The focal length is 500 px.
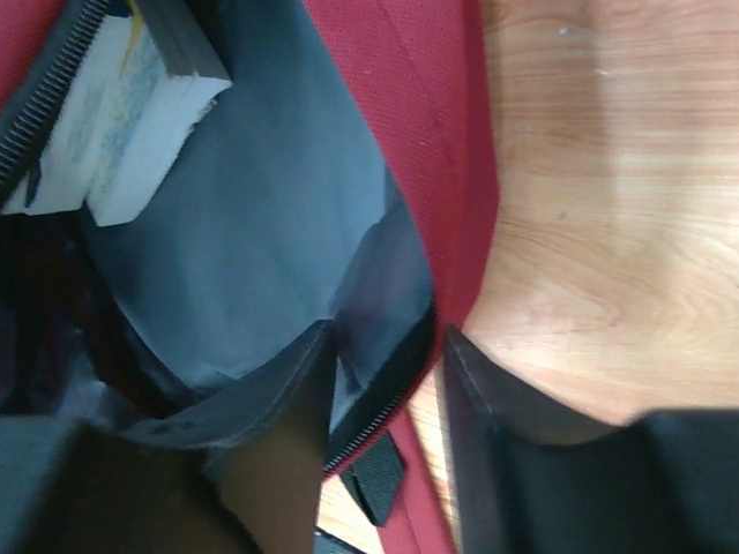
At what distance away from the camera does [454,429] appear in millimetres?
115

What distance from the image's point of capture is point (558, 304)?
177 millimetres

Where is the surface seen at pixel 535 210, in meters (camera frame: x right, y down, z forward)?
(0.059, -0.024, 0.174)

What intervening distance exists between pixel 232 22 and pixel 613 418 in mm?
221

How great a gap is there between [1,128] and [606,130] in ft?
0.574

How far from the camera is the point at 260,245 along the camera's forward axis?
0.239 metres

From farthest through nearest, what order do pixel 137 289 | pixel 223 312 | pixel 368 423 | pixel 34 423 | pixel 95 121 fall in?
pixel 137 289 → pixel 223 312 → pixel 95 121 → pixel 368 423 → pixel 34 423

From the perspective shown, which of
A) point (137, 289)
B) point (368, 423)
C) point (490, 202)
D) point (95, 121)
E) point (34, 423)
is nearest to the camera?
point (34, 423)

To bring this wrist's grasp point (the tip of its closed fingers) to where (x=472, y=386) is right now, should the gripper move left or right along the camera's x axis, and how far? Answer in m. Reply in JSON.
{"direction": "right", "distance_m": 0.019}

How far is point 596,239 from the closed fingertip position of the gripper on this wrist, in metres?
0.083

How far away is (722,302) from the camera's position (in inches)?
5.79

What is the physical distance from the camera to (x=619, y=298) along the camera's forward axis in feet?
0.539

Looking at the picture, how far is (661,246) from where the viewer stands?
153 millimetres

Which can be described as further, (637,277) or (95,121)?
(95,121)

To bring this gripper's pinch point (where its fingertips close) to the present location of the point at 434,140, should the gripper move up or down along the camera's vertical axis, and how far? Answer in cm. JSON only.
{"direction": "up", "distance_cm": 4.9}

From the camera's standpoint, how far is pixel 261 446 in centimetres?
6.7

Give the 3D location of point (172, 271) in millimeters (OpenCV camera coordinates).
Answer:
(-110, -3, 281)

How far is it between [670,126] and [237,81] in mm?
173

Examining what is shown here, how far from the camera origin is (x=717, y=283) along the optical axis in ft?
0.481

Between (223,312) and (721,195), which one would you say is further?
(223,312)

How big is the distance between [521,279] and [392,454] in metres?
0.106

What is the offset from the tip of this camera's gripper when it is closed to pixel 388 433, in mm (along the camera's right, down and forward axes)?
(9, 56, 83)

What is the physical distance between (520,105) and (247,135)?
4.82 inches

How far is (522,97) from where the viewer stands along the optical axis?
0.547 feet

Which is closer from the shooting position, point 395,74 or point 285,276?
point 395,74

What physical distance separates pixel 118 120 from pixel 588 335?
21.8 centimetres

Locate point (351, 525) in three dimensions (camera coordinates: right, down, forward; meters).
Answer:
(-0.010, 0.138, 0.276)
